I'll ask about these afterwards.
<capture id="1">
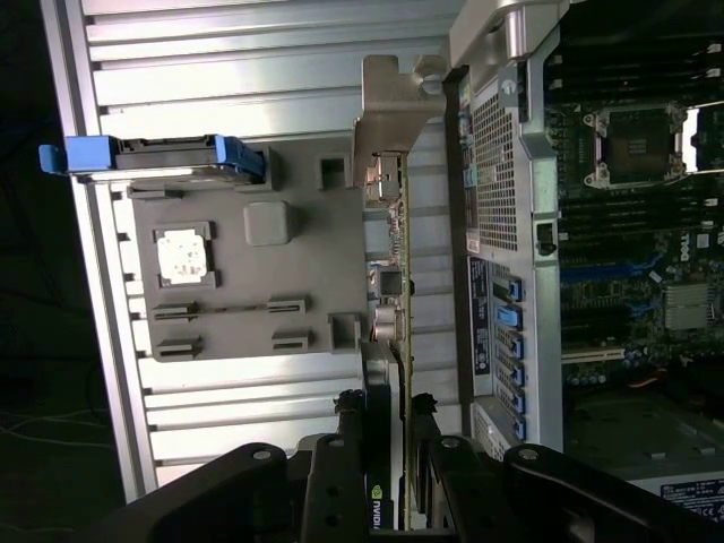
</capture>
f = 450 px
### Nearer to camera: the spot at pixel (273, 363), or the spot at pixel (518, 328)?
The spot at pixel (518, 328).

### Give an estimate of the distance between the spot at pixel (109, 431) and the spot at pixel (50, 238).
606 mm.

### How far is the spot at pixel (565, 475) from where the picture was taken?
92 mm.

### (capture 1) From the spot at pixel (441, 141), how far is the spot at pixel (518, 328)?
207 mm.

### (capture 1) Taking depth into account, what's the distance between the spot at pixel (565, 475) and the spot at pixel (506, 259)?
247 mm.

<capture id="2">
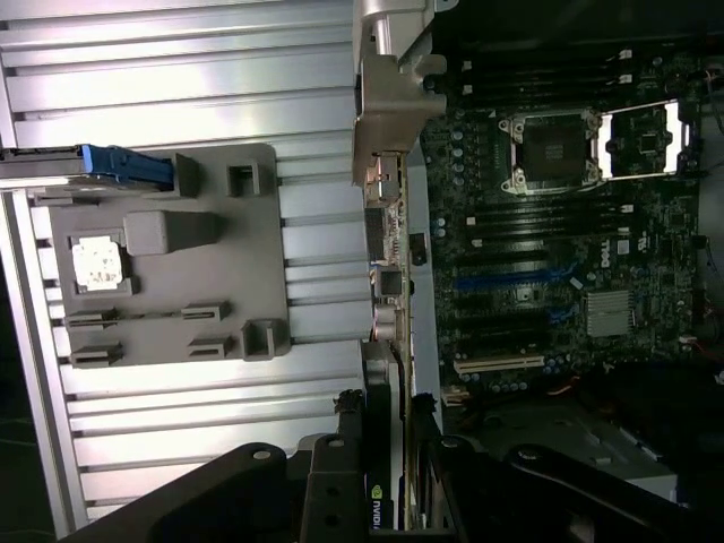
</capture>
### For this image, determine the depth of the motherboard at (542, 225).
421 mm.

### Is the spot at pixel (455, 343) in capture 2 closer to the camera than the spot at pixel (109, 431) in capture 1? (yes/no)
Yes.

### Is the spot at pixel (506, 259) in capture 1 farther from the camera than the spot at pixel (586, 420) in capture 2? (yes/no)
No.

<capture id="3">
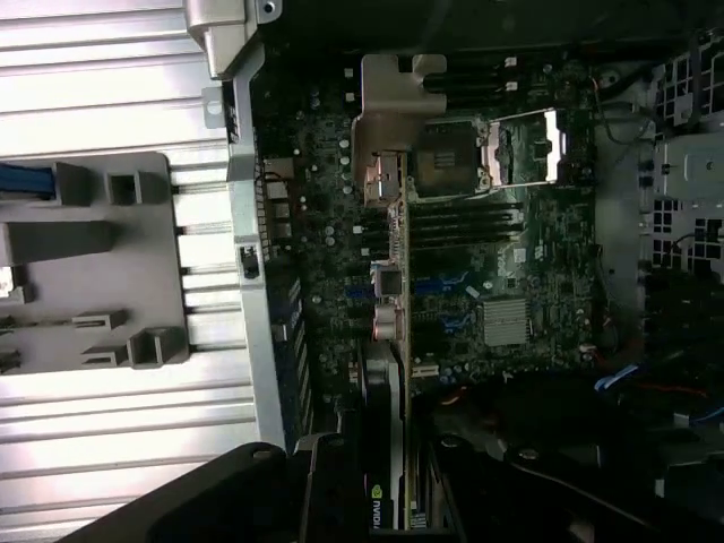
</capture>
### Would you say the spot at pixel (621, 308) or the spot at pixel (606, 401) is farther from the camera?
The spot at pixel (621, 308).

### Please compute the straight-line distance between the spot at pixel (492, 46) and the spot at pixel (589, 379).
316 mm.

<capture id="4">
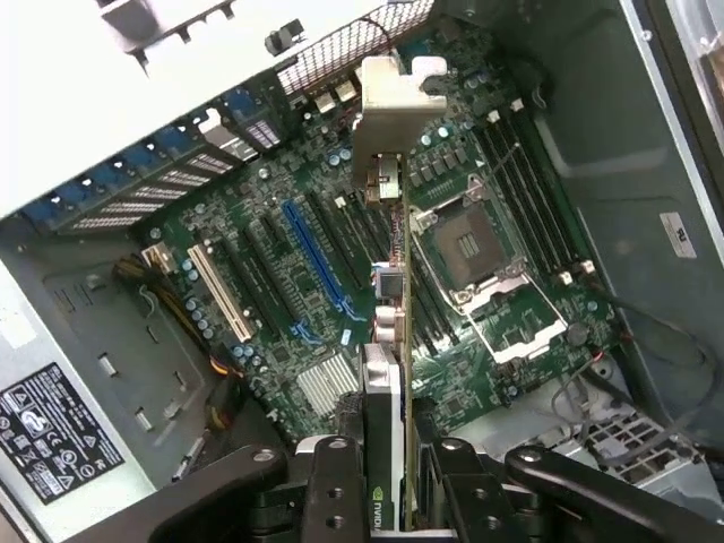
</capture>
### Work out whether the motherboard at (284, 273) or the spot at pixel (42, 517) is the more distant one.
The motherboard at (284, 273).

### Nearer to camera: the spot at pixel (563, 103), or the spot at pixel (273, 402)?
The spot at pixel (563, 103).

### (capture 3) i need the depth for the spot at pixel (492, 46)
388 mm.

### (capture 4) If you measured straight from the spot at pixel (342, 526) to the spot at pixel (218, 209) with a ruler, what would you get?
320 mm.

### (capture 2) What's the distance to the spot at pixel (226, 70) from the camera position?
413 mm.

